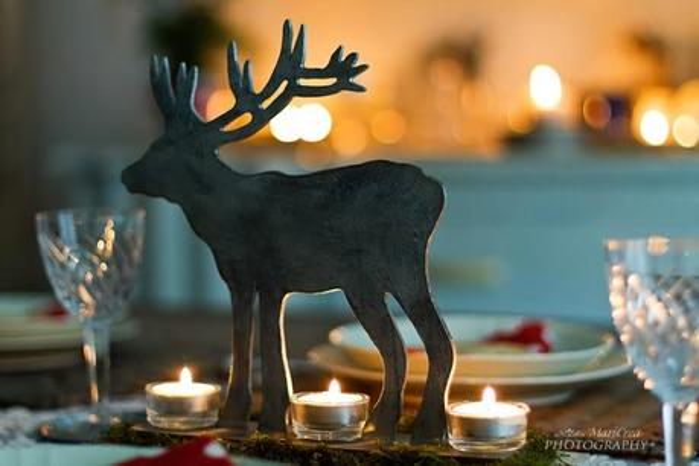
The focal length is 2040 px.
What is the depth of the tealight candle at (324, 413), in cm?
128.5
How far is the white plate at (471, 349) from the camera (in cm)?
151.2
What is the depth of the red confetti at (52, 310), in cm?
182.9
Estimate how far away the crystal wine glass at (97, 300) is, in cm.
145.0
